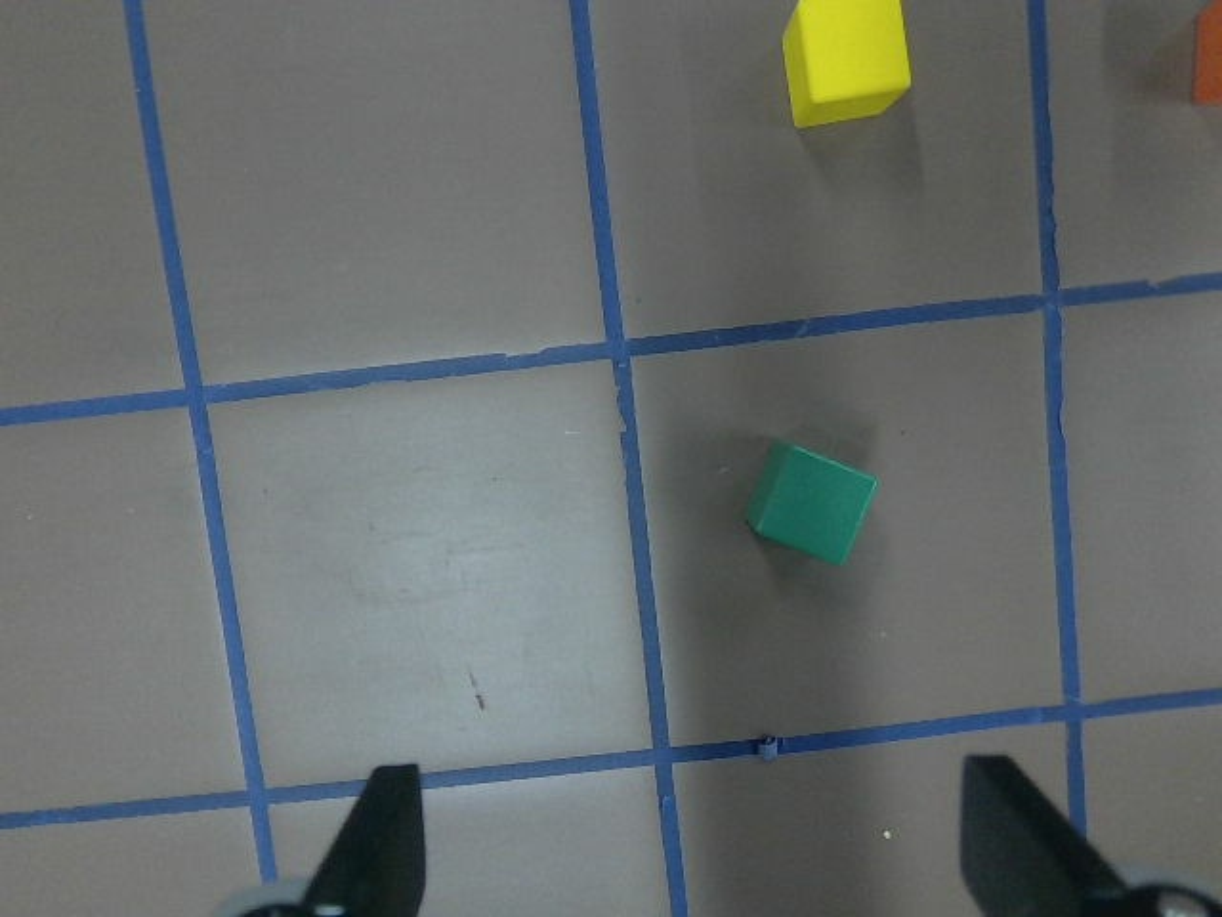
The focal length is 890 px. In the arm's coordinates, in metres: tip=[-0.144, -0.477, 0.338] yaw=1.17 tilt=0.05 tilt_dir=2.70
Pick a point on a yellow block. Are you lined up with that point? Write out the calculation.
Yellow block: pixel (846, 46)
Going straight down, the gripper lands at: (642, 525)
Error right in the picture ≈ 0.102 m
Error up in the picture ≈ 0.240 m
Picture right, in the arm's axes = (cos(yaw), sin(yaw)) = (cos(1.17), sin(1.17)) = (0.390, 0.921)
Picture up, in the arm's axes = (-sin(yaw), cos(yaw)) = (-0.921, 0.390)
Move = error right * picture right + error up * picture up = 0.102 * (0.390, 0.921) + 0.240 * (-0.921, 0.390) = (-0.181, 0.188) m
Goal = tip + move = (-0.144, -0.477) + (-0.181, 0.188) = (-0.325, -0.289) m
Length of the move = sqrt((-0.181)^2 + 0.188^2) = 0.261 m
Lined up (within 0.02 m)? 0.261 >= 0.02, so no
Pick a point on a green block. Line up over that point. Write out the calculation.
Green block: pixel (812, 501)
Going straight down, the gripper lands at: (642, 525)
Error right in the picture ≈ 0.086 m
Error up in the picture ≈ 0.018 m
Picture right, in the arm's axes = (cos(yaw), sin(yaw)) = (cos(1.17), sin(1.17)) = (0.390, 0.921)
Picture up, in the arm's axes = (-sin(yaw), cos(yaw)) = (-0.921, 0.390)
Move = error right * picture right + error up * picture up = 0.086 * (0.390, 0.921) + 0.018 * (-0.921, 0.390) = (0.017, 0.086) m
Goal = tip + move = (-0.144, -0.477) + (0.017, 0.086) = (-0.127, -0.391) m
Length of the move = sqrt(0.017^2 + 0.086^2) = 0.088 m
Lined up to begin with (within 0.02 m)? 0.088 >= 0.02, so no
